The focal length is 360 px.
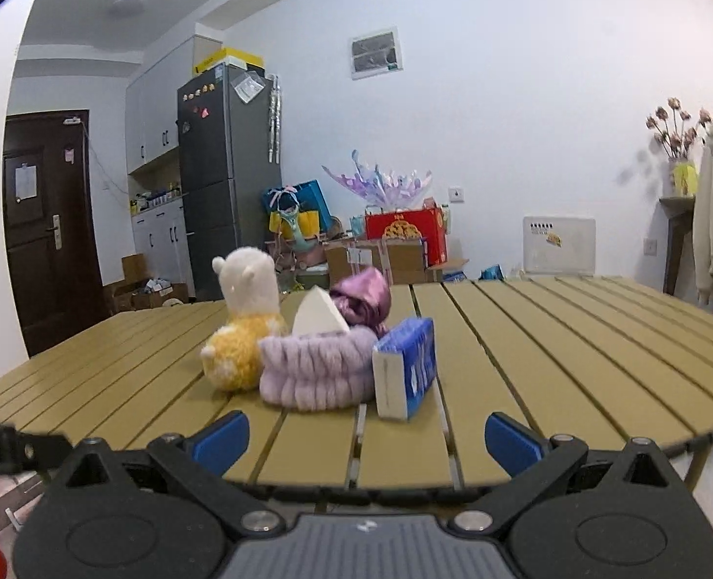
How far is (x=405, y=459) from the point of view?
20.0 centimetres

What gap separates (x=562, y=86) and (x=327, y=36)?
1.643 meters

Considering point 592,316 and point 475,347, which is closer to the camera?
point 475,347

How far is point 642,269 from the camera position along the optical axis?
1645 mm

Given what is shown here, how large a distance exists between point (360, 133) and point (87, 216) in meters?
2.655

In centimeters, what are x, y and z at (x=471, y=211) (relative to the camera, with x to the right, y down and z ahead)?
(68.8, -48.3, 208.0)

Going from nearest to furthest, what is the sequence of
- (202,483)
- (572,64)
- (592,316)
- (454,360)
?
1. (202,483)
2. (454,360)
3. (592,316)
4. (572,64)

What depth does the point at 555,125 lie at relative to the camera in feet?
5.664

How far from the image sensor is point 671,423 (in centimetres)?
17.2

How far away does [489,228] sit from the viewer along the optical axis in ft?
6.722

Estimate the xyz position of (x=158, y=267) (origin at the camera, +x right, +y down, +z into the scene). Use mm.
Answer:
(-1884, -249, 3097)

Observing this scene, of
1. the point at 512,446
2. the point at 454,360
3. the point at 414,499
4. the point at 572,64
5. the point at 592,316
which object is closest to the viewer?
the point at 512,446

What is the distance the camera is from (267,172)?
2.471 meters

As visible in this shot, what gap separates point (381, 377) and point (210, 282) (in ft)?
7.949

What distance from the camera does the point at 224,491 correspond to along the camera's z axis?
0.061 m

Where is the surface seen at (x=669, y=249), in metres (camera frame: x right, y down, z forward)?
(1.775, -0.293, 1.491)

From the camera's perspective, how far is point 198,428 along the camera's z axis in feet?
0.825

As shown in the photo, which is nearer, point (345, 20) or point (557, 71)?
point (557, 71)

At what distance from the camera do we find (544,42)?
1605mm

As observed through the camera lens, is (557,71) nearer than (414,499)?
No

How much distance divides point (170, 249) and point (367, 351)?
321.7 centimetres

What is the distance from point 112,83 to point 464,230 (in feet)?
12.451

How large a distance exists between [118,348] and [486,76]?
2.262 m
